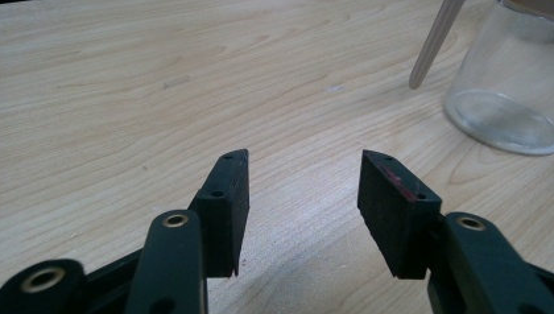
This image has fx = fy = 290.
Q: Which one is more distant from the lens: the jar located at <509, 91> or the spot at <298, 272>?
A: The jar located at <509, 91>.
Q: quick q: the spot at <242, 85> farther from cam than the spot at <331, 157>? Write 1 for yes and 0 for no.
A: 1
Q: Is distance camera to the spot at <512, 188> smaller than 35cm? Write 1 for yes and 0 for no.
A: 1
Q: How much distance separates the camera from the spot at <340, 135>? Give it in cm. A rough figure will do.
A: Approx. 19cm.
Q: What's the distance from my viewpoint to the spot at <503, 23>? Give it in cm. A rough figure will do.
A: Approx. 16cm.
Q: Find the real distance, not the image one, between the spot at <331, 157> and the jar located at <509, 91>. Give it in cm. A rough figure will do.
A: Approx. 11cm.
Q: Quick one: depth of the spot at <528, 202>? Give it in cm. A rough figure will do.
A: Approx. 15cm.
